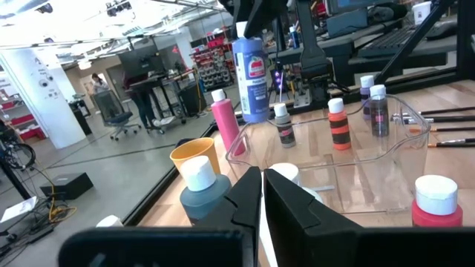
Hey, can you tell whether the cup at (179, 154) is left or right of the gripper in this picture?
left

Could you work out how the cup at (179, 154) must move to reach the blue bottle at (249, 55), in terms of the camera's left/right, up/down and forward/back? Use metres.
right 0.125 / up 0.150 / back 0.089

